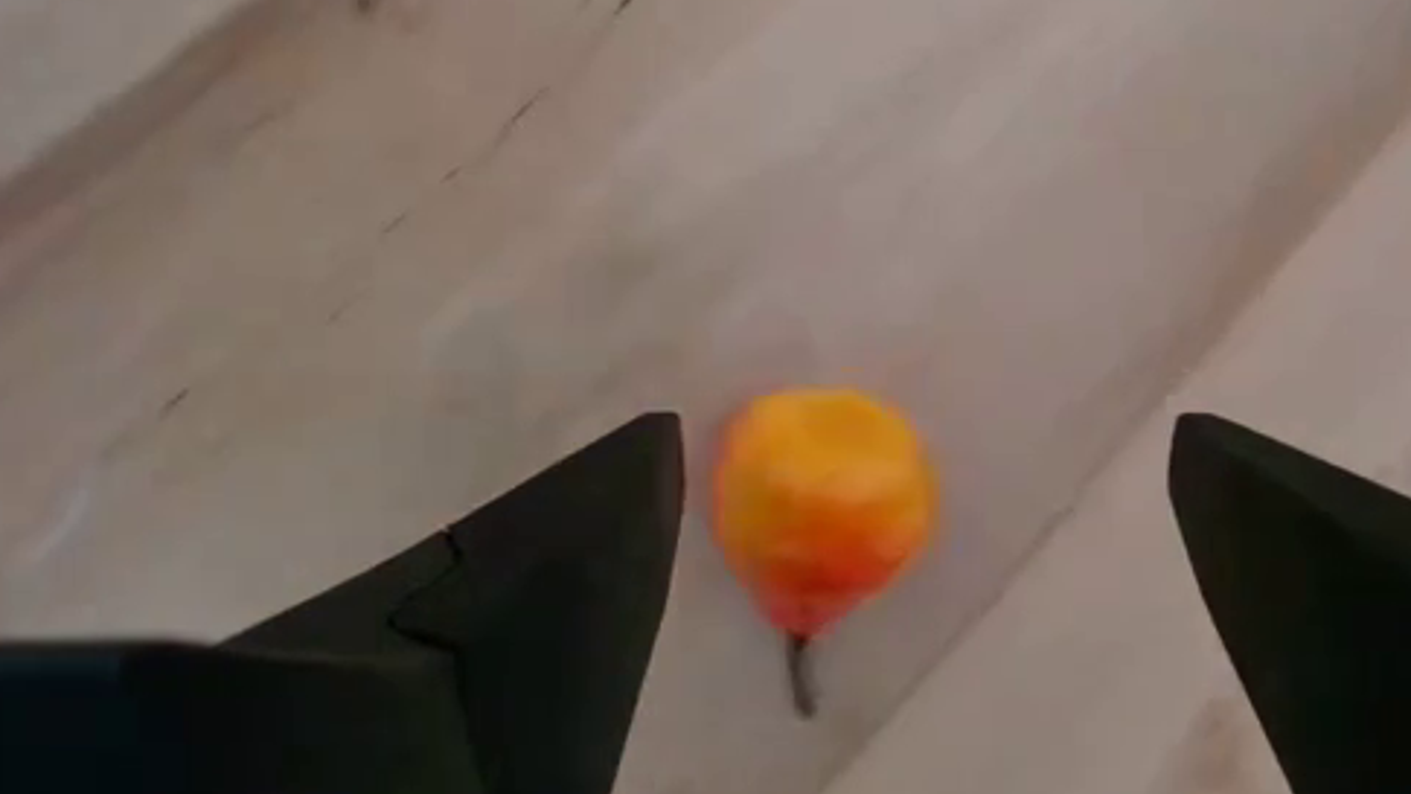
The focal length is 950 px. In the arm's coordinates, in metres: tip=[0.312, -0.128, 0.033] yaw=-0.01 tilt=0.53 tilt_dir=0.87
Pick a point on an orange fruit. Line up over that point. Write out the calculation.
Orange fruit: at (818, 507)
Spot straight below the gripper: (892, 451)
Gap right in the picture ≈ -0.011 m
Gap up in the picture ≈ -0.006 m
Picture right, in the arm's axes = (cos(yaw), sin(yaw)) = (cos(-0.01), sin(-0.01)) = (1.000, -0.010)
Picture up, in the arm's axes = (-sin(yaw), cos(yaw)) = (0.010, 1.000)
Move = gap right × picture right + gap up × picture up = -0.011 × (1.000, -0.010) + (-0.006) × (0.010, 1.000) = (-0.011, -0.006) m
Target = tip + move = (0.312, -0.128) + (-0.011, -0.006) = (0.301, -0.134) m
Distance to move = √((-0.011)² + (-0.006)²) = 0.013 m
Already lined up (within 0.02 m)? 0.013 < 0.02, so yes
